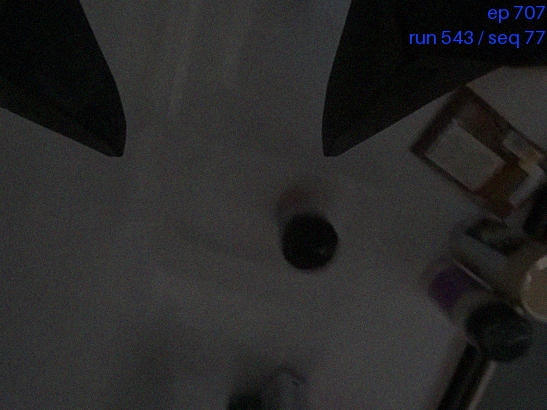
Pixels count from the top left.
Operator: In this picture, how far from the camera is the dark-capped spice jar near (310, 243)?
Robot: Close to 279 mm.
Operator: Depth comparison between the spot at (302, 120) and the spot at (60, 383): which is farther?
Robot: The spot at (60, 383), it's more distant.
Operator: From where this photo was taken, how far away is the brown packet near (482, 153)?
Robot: 368 mm.
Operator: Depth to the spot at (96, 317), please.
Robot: The depth is 406 mm.
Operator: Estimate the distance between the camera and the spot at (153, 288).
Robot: That's 401 mm.
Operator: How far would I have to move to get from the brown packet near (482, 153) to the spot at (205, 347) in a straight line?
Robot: It comes to 358 mm.
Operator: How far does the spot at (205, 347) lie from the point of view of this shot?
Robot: 420 mm.
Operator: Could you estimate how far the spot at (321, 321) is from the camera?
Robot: It's about 418 mm away.
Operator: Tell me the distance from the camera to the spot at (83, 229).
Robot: The spot at (83, 229) sits about 382 mm away.
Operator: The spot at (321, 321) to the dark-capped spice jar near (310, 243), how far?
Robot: Somewhere around 175 mm.
